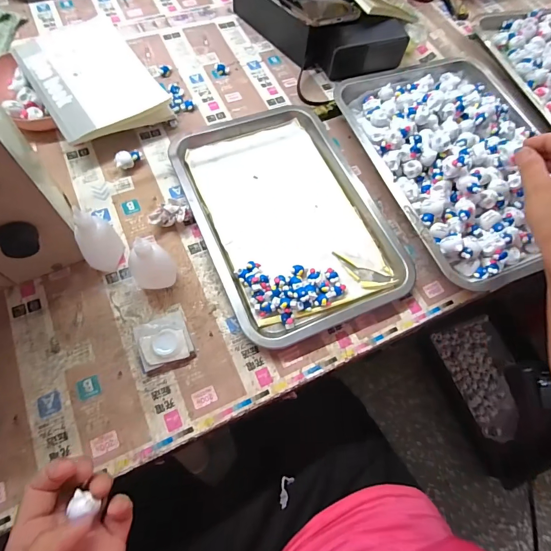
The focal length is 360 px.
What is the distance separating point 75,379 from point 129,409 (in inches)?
2.49

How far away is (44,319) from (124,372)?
0.107 m

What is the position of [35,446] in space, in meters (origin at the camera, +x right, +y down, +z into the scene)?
(-0.221, 0.158, 0.327)

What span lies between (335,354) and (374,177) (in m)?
0.254

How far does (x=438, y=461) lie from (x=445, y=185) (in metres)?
0.929

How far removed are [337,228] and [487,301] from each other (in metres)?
0.980

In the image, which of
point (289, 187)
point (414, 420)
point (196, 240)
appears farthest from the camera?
point (414, 420)

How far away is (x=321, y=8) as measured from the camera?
0.937 meters

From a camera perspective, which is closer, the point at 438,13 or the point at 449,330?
the point at 438,13

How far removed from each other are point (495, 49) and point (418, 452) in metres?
1.007

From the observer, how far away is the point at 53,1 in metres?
0.614

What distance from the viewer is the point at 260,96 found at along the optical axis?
542 millimetres

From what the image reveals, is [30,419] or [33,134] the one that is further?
[33,134]

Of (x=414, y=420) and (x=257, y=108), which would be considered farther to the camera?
(x=414, y=420)

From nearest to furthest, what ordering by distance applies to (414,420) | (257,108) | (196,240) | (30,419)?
(30,419)
(196,240)
(257,108)
(414,420)

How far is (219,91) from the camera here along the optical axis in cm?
54.0

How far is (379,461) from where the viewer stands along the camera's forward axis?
452mm

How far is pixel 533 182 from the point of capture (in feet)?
1.140

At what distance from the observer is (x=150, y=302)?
0.390 m

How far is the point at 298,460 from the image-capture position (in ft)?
1.544

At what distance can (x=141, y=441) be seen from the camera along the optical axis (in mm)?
333

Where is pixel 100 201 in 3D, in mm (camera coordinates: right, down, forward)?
(-217, -92, 440)

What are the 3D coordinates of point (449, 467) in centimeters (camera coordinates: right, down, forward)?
(50.7, 56.0, 103.6)
